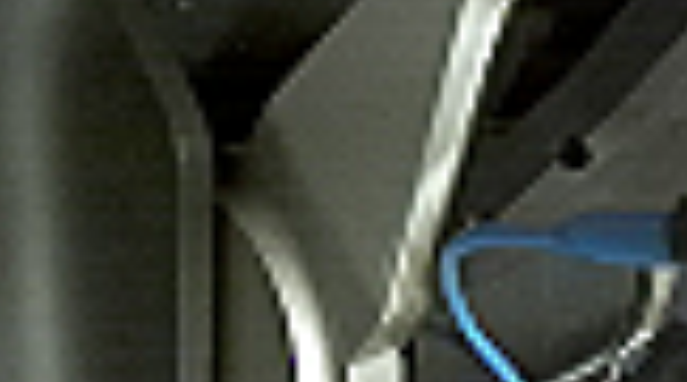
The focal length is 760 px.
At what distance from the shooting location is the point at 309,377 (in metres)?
0.22

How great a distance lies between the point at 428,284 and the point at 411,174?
32 millimetres

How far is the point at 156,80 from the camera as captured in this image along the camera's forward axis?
232mm

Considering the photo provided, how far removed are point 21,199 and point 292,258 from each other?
0.279 ft

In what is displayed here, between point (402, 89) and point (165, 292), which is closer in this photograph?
point (402, 89)

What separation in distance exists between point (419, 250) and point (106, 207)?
0.334ft

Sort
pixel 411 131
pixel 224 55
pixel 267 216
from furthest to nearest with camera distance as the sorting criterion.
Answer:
1. pixel 224 55
2. pixel 267 216
3. pixel 411 131

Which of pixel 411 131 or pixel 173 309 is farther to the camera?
pixel 173 309

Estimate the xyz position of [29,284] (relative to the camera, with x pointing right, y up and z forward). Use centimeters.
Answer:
(-9.5, -2.9, 25.3)

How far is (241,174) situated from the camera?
24.4 cm

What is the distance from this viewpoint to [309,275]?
8.81 inches

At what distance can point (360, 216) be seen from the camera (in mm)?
209

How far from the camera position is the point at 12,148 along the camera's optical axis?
243mm

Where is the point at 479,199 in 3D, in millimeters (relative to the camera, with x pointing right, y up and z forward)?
(36, -2, 196)

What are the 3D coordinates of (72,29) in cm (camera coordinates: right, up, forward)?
(-7.8, 4.8, 24.0)

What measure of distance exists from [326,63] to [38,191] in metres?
0.10

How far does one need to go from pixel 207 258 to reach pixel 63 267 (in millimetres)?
48

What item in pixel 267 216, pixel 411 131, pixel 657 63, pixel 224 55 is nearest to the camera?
pixel 657 63

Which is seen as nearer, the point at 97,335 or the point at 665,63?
the point at 665,63

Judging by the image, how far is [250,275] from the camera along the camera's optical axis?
233mm

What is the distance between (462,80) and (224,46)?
144mm

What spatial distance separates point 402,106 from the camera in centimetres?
19.6

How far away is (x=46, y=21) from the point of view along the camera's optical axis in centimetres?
23.9
